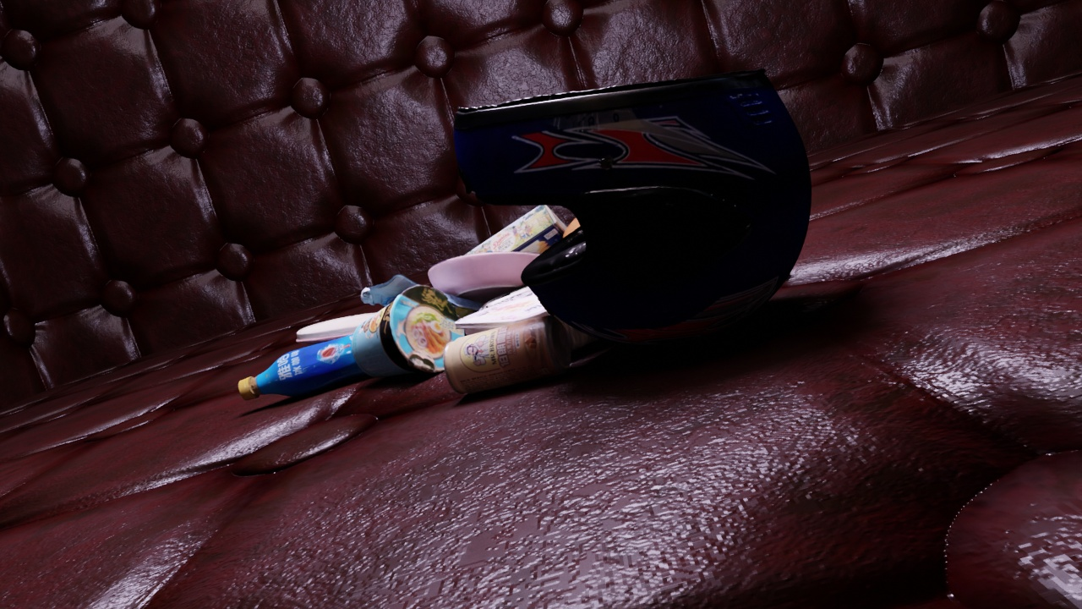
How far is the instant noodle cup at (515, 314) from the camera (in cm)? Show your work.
Edges: (456, 321), (595, 339)
Real size ~ 15.9 cm
Size in the image = sqrt((595 - 456)**2 + (339 - 321)**2) = 140 px
Focal length ~ 780 px
Distance = focal length * real size / size in the image = 780 * 15.9 / 140 = 88.6 cm
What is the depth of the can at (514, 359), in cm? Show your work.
Edges: (445, 370), (570, 341)
Real size ~ 12.6 cm
Size in the image = sqrt((570 - 445)**2 + (370 - 341)**2) = 128 px
Distance = focal length * real size / size in the image = 780 * 12.6 / 128 = 76.8 cm
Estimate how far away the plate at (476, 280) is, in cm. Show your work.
Edges: (430, 268), (530, 263)
Real size ~ 14.0 cm
Size in the image = sqrt((530 - 430)**2 + (268 - 263)**2) = 100 px
Distance = focal length * real size / size in the image = 780 * 14.0 / 100 = 109.2 cm
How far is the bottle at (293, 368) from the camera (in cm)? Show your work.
Edges: (239, 393), (353, 355)
Real size ~ 16.6 cm
Size in the image = sqrt((353 - 239)**2 + (393 - 355)**2) = 120 px
Distance = focal length * real size / size in the image = 780 * 16.6 / 120 = 107.9 cm
